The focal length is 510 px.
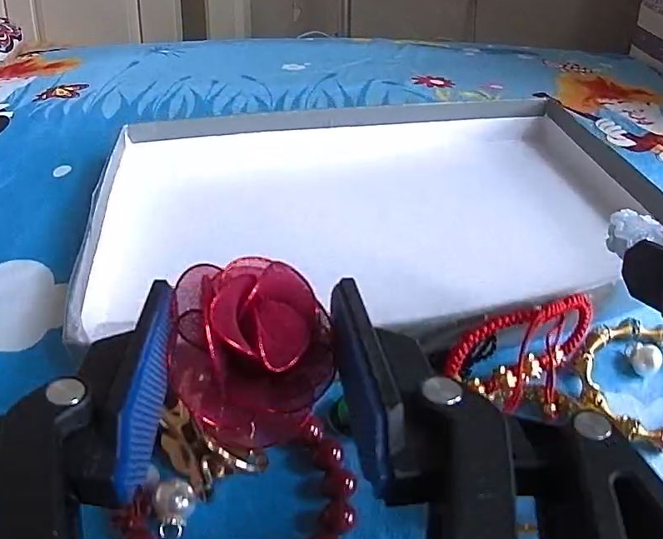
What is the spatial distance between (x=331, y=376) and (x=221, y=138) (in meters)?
0.218

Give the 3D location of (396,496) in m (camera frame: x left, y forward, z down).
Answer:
(-0.011, 0.074, 0.036)

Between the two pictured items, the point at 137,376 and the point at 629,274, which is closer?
the point at 137,376

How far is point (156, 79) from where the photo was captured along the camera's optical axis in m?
0.406

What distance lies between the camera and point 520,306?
183 mm

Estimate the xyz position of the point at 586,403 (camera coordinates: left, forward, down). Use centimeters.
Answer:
(-10.1, 18.1, 5.6)

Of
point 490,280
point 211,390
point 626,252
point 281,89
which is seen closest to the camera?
point 211,390

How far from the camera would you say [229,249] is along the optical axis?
244 mm

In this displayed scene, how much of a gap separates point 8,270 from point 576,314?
0.263 meters

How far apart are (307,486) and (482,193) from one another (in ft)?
0.650

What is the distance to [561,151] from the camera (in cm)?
32.5

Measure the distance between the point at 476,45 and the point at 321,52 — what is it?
19.2cm

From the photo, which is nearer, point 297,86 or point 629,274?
point 629,274

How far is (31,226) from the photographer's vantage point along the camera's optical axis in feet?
0.824

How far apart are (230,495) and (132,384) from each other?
0.315ft

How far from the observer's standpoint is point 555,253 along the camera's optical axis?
0.254 m

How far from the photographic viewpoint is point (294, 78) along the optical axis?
1.387 feet

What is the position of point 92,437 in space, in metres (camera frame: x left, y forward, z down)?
(0.035, 0.070, 0.027)

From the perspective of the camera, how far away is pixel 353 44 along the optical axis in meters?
0.498

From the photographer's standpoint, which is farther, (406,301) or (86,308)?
(406,301)

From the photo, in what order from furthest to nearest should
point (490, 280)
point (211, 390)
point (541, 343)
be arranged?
point (490, 280), point (541, 343), point (211, 390)

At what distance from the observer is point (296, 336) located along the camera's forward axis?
0.374 ft

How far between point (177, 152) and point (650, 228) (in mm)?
249
